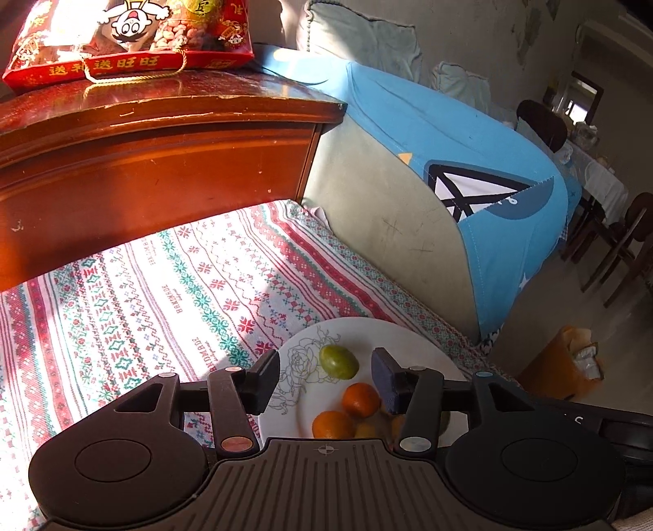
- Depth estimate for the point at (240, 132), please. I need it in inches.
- Roughly 11.5 in from the viewpoint.
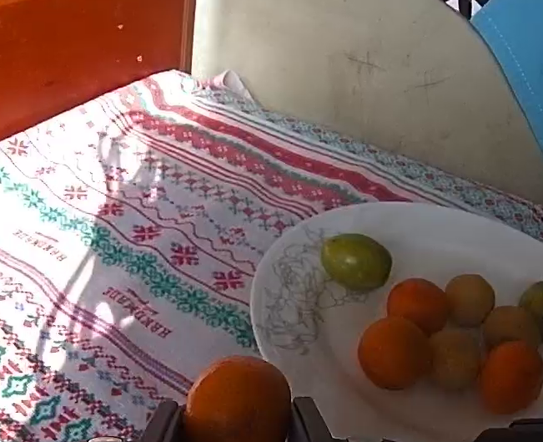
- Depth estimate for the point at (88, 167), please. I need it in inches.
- Roughly 14.6 in from the viewpoint.
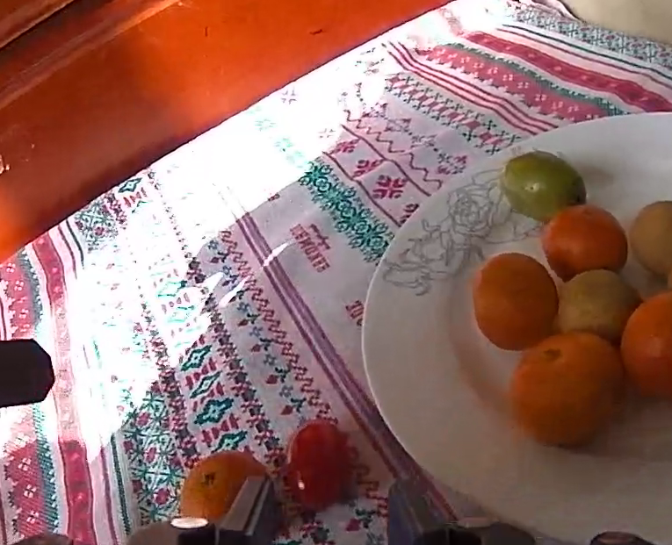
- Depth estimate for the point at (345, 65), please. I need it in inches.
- Roughly 16.5 in from the viewpoint.
